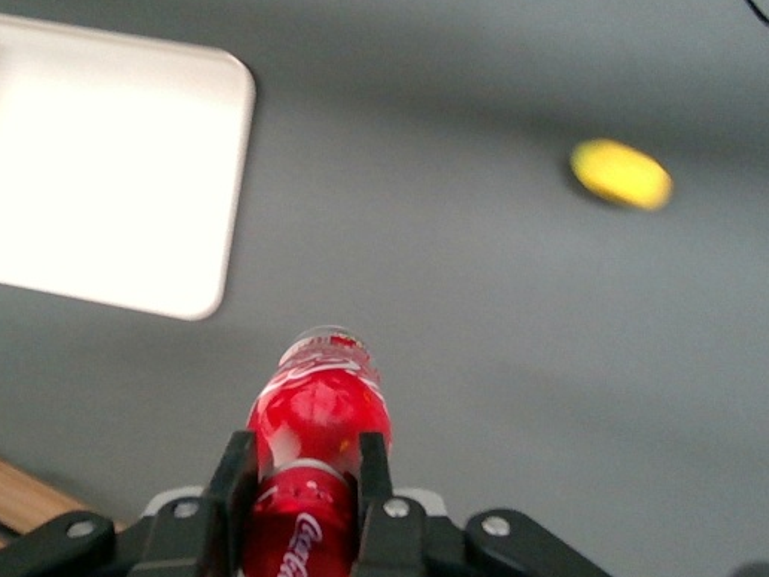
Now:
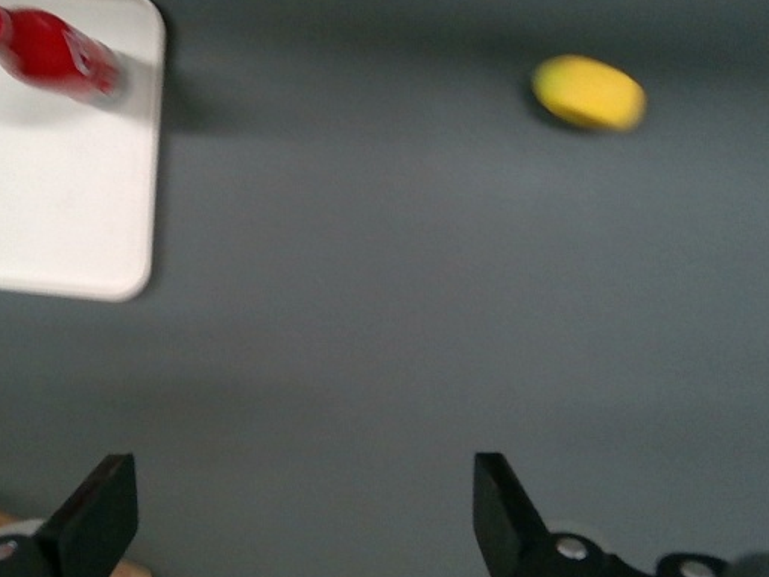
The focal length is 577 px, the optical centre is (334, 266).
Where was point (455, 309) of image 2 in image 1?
[485, 353]
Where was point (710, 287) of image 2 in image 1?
[718, 353]
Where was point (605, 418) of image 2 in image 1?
[614, 463]
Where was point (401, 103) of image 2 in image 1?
[453, 169]
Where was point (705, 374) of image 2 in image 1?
[709, 433]
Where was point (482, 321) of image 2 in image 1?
[508, 365]
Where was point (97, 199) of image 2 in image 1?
[181, 229]
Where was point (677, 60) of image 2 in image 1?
[703, 150]
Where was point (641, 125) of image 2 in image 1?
[666, 207]
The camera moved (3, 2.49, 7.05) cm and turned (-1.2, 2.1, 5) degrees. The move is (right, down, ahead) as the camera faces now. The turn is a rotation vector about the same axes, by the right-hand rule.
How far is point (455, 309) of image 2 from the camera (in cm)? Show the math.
In image 1: (485, 353)
Lens distortion: small
Without the rotation = (485, 353) rotated by (1.2, -2.1, -5) degrees = (469, 328)
Disparity in y = 328 − 309 = 19 px
Pixels from centre = 328 − 266 = 62 px
Depth = (focal length × move down − pixels from centre × move ahead) / disparity = (577 × 2.49 − 62 × 7.05) / 19 = (1436.73 − 437.1) / 19 = 999.63 / 19 = 52.6 cm
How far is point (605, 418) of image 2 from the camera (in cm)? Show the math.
In image 1: (614, 463)
Lens distortion: small
Without the rotation = (614, 463) rotated by (1.2, -2.1, -5) degrees = (602, 423)
Disparity in y = 423 − 418 = 5 px, too small to triangulate
Estimated depth ≈ 54.3 cm
